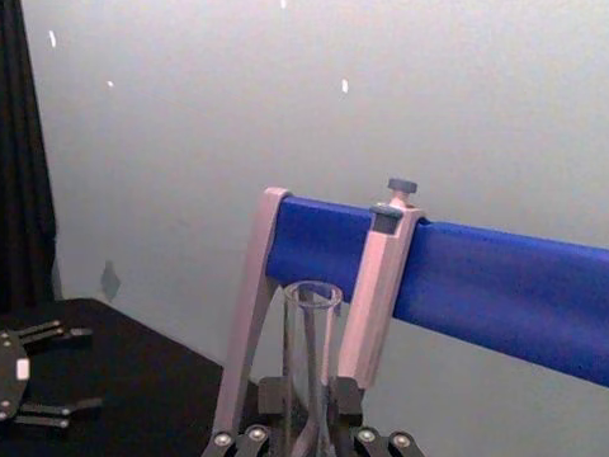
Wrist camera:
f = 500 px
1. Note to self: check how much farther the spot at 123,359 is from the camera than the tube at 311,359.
approximately 21.4 inches
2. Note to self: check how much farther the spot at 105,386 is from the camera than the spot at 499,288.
approximately 12.5 inches
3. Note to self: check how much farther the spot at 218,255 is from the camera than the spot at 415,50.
approximately 8.7 inches
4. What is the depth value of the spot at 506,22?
approximately 15.1 inches
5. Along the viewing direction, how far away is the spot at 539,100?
approximately 14.9 inches
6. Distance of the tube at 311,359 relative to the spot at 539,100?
approximately 12.7 inches
